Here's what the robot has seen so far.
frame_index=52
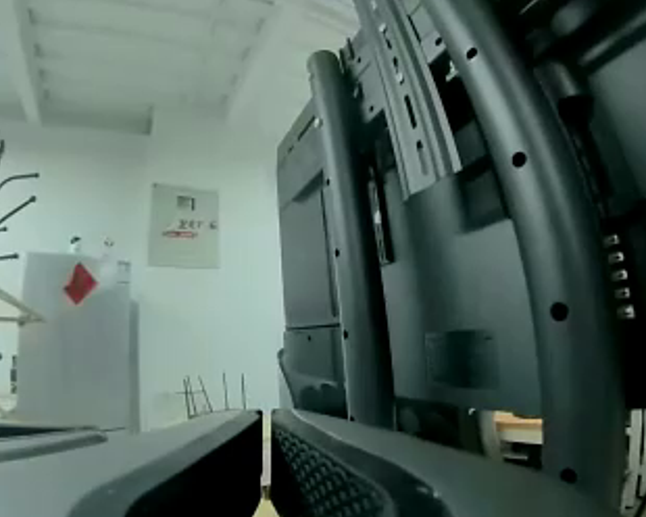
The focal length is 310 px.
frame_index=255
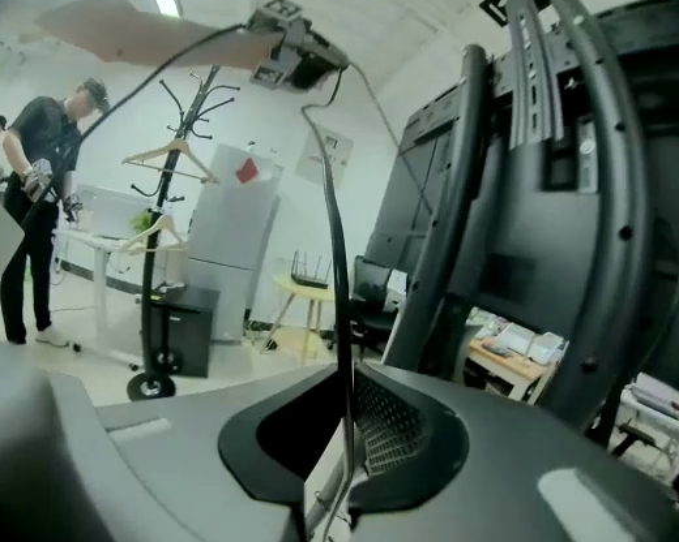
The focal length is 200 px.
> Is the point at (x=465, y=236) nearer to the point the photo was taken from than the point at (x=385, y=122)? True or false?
true
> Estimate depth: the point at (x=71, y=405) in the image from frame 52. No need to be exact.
roughly 1.0 m
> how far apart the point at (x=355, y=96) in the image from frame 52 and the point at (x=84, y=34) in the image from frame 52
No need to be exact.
roughly 2.1 m
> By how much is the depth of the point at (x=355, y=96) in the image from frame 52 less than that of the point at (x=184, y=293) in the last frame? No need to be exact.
0.7 m
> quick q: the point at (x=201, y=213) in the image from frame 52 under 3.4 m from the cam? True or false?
true
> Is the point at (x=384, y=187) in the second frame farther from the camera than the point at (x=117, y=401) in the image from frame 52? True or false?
true
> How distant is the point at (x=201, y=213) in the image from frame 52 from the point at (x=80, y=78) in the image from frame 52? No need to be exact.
roughly 1.4 m
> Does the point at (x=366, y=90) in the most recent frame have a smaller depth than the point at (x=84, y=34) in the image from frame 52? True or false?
false
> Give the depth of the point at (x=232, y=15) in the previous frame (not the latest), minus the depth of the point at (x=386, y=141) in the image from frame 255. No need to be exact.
-0.4 m
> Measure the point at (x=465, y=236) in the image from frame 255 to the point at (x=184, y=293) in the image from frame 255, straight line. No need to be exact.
roughly 1.4 m
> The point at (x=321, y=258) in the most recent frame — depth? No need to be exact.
roughly 2.0 m
